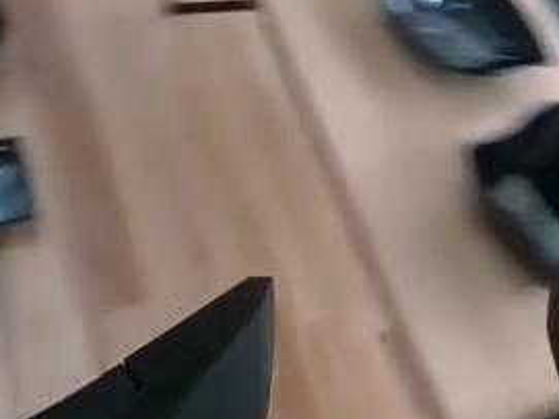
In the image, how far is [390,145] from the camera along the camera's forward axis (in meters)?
0.343

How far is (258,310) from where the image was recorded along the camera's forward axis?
92 millimetres

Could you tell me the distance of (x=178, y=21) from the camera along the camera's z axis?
1.809 ft

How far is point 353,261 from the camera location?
1.570 feet

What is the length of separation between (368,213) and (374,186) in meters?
0.016

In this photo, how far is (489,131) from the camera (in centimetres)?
36.4

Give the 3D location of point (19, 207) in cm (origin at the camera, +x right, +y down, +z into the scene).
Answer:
(-15.9, -0.2, 43.5)

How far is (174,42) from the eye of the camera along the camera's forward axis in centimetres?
54.0

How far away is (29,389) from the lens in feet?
1.291

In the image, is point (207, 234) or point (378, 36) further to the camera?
point (207, 234)

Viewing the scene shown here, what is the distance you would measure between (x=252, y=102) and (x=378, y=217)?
23.7 centimetres

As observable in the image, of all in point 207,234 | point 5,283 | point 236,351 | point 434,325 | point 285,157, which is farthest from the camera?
point 285,157

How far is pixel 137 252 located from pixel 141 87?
0.136 metres

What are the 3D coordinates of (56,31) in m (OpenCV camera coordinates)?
(-0.165, -0.133, 0.519)

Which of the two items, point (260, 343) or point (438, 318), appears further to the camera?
point (438, 318)

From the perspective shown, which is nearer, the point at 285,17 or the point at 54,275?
the point at 285,17

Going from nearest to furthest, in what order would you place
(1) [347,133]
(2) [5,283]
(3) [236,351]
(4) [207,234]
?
(3) [236,351], (1) [347,133], (2) [5,283], (4) [207,234]

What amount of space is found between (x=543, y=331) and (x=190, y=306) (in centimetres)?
22.2

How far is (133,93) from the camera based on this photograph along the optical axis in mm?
506

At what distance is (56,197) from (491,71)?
286mm

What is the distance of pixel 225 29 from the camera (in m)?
0.558

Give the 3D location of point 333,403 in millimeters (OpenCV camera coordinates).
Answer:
(35, 122, 426)

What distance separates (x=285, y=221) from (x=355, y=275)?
6.3 centimetres
